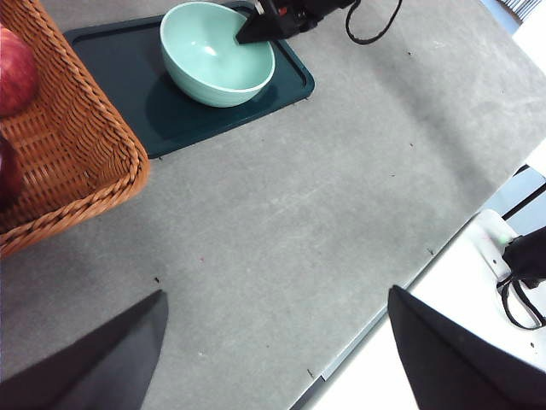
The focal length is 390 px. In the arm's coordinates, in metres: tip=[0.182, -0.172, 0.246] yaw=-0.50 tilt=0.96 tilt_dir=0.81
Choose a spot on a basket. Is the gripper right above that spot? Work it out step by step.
Basket: pixel (82, 158)
Going straight down, the gripper lands at: (182, 389)
Offset right in the picture ≈ -0.112 m
Offset up in the picture ≈ 0.174 m
Picture right, in the arm's axes = (cos(yaw), sin(yaw)) = (cos(-0.50), sin(-0.50)) = (0.878, -0.479)
Picture up, in the arm's axes = (-sin(yaw), cos(yaw)) = (0.479, 0.878)
Move = offset right * picture right + offset up * picture up = -0.112 * (0.878, -0.479) + 0.174 * (0.479, 0.878) = (-0.015, 0.206) m
Goal = tip + move = (0.182, -0.172) + (-0.015, 0.206) = (0.167, 0.034) m
Length of the move = sqrt((-0.015)^2 + 0.206^2) = 0.207 m
Lined up (within 0.02 m)? 0.207 >= 0.02, so no
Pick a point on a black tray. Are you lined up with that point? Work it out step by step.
Black tray: pixel (120, 53)
Going straight down, the gripper lands at: (182, 389)
Offset right in the picture ≈ -0.110 m
Offset up in the picture ≈ 0.320 m
Picture right, in the arm's axes = (cos(yaw), sin(yaw)) = (cos(-0.50), sin(-0.50)) = (0.878, -0.479)
Picture up, in the arm's axes = (-sin(yaw), cos(yaw)) = (0.479, 0.878)
Move = offset right * picture right + offset up * picture up = -0.110 * (0.878, -0.479) + 0.320 * (0.479, 0.878) = (0.057, 0.334) m
Goal = tip + move = (0.182, -0.172) + (0.057, 0.334) = (0.239, 0.162) m
Length of the move = sqrt(0.057^2 + 0.334^2) = 0.339 m
Lined up (within 0.02 m)? 0.339 >= 0.02, so no
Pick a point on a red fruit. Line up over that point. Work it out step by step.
Red fruit: pixel (18, 64)
Going straight down, the gripper lands at: (182, 389)
Offset right in the picture ≈ -0.161 m
Offset up in the picture ≈ 0.206 m
Picture right, in the arm's axes = (cos(yaw), sin(yaw)) = (cos(-0.50), sin(-0.50)) = (0.878, -0.479)
Picture up, in the arm's axes = (-sin(yaw), cos(yaw)) = (0.479, 0.878)
Move = offset right * picture right + offset up * picture up = -0.161 * (0.878, -0.479) + 0.206 * (0.479, 0.878) = (-0.043, 0.258) m
Goal = tip + move = (0.182, -0.172) + (-0.043, 0.258) = (0.139, 0.086) m
Length of the move = sqrt((-0.043)^2 + 0.258^2) = 0.262 m
Lined up before moving (within 0.02 m)? 0.262 >= 0.02, so no
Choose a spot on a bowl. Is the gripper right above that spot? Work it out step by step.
Bowl: pixel (220, 72)
Going straight down, the gripper lands at: (182, 389)
Offset right in the picture ≈ -0.003 m
Offset up in the picture ≈ 0.335 m
Picture right, in the arm's axes = (cos(yaw), sin(yaw)) = (cos(-0.50), sin(-0.50)) = (0.878, -0.479)
Picture up, in the arm's axes = (-sin(yaw), cos(yaw)) = (0.479, 0.878)
Move = offset right * picture right + offset up * picture up = -0.003 * (0.878, -0.479) + 0.335 * (0.479, 0.878) = (0.158, 0.296) m
Goal = tip + move = (0.182, -0.172) + (0.158, 0.296) = (0.340, 0.124) m
Length of the move = sqrt(0.158^2 + 0.296^2) = 0.336 m
Lined up (within 0.02 m)? 0.336 >= 0.02, so no
